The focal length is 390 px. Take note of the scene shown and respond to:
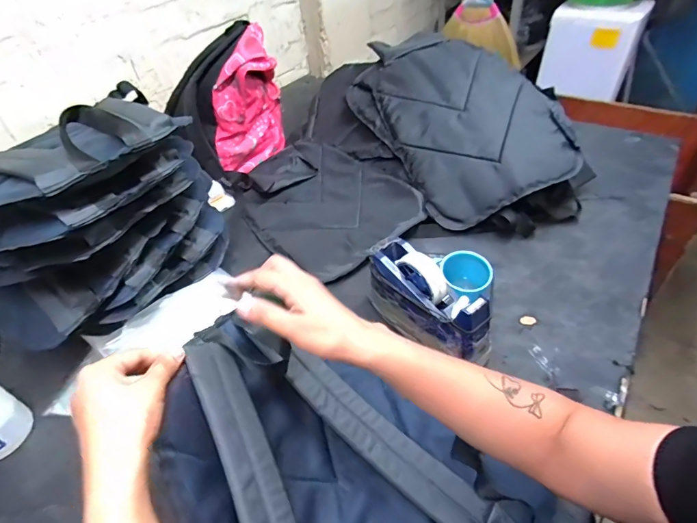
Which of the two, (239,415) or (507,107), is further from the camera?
(507,107)

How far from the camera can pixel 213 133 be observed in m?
0.871

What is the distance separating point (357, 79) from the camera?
0.939 metres

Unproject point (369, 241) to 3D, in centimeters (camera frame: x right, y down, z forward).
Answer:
(4.0, -3.9, 73.9)

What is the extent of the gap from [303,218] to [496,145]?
408 mm

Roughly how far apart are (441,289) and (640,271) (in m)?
0.404

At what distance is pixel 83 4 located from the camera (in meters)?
0.897

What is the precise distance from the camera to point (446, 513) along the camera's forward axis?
1.335ft

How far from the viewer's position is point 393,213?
0.772m

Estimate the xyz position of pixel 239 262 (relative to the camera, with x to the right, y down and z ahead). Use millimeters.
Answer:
(-213, 2, 760)

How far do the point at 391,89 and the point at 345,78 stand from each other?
20.2 centimetres

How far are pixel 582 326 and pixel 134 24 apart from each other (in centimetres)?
121.8

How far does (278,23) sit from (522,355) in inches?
52.41

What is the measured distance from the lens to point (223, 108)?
2.710 ft

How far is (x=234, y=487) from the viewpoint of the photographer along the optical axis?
0.322 meters

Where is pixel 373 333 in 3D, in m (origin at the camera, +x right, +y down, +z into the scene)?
(0.022, 0.064, 0.347)

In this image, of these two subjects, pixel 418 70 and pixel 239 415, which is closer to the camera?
pixel 239 415

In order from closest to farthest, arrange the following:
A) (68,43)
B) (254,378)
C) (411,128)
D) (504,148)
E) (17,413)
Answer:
(254,378) < (17,413) < (504,148) < (411,128) < (68,43)

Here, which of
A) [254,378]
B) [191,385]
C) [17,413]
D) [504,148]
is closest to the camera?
[191,385]

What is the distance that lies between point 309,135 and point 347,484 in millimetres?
814

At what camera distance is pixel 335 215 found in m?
0.804

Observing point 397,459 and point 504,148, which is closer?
point 397,459

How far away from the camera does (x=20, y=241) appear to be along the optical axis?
410mm
